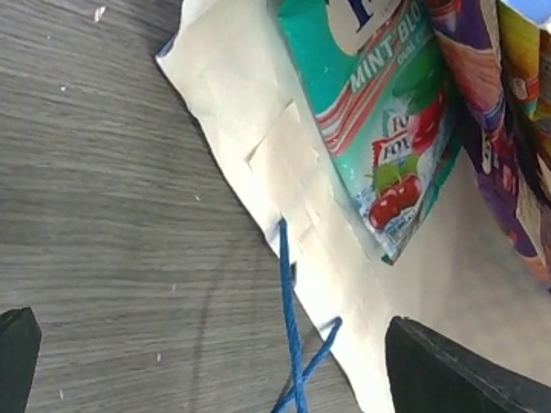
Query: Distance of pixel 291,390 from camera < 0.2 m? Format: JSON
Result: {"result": false}
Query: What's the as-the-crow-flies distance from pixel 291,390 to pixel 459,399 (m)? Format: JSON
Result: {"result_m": 0.196}
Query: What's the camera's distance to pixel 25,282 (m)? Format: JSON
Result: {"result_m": 0.177}
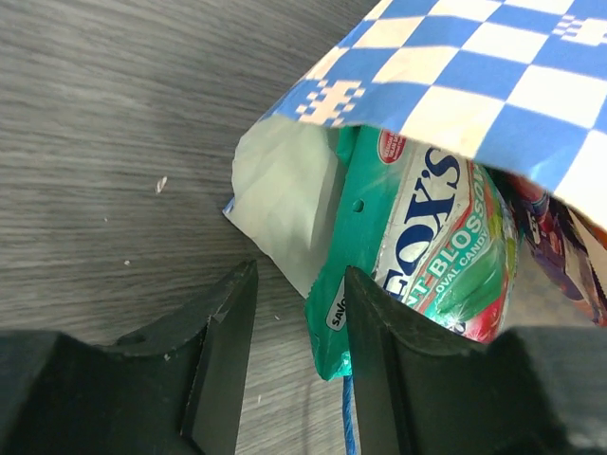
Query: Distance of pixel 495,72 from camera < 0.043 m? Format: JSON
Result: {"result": false}
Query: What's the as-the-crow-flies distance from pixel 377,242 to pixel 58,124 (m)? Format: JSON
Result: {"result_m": 0.109}
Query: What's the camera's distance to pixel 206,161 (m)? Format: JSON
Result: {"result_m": 0.135}
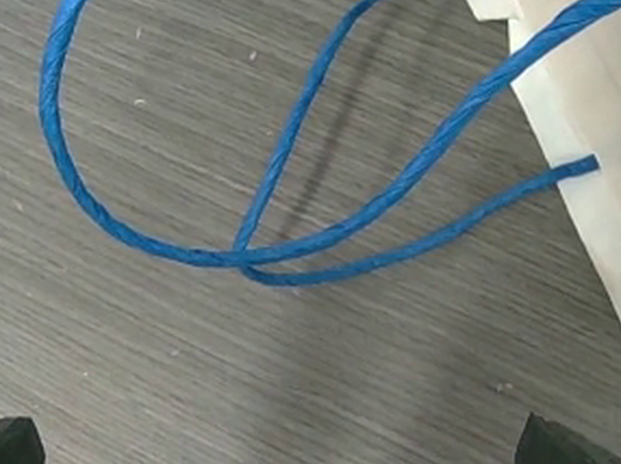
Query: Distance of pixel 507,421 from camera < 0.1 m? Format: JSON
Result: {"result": false}
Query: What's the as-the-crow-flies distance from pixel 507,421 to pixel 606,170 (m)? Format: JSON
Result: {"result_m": 0.083}
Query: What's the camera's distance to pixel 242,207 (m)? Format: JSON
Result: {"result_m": 0.290}
